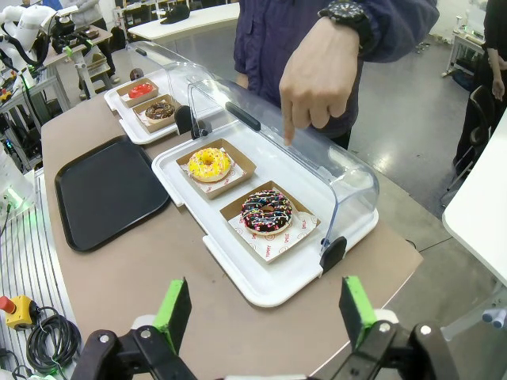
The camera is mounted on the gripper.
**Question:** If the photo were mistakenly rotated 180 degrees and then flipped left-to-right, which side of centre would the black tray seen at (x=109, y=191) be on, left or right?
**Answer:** left

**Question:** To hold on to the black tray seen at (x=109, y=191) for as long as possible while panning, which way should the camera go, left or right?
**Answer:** left

